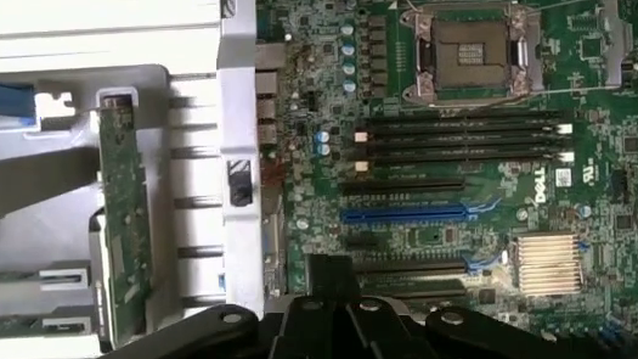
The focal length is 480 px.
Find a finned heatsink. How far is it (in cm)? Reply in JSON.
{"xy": [547, 263], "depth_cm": 35.3}
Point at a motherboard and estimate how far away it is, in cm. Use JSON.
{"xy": [610, 189], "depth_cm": 35.6}
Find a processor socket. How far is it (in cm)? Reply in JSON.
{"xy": [470, 49], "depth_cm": 35.4}
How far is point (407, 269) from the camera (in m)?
0.35
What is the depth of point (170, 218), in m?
0.38
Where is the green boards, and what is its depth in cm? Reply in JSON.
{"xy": [126, 214], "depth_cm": 32.2}
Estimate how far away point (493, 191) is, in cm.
35.8
